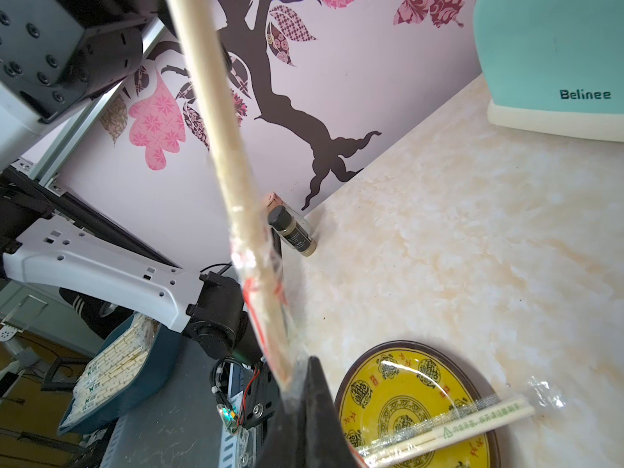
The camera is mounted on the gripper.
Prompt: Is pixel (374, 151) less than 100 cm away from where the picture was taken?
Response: yes

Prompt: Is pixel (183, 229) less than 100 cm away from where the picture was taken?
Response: yes

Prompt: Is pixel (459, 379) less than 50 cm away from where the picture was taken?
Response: yes

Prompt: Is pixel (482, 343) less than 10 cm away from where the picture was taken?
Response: no

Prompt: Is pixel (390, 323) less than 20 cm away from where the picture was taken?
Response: no

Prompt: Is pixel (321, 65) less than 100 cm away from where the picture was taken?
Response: yes

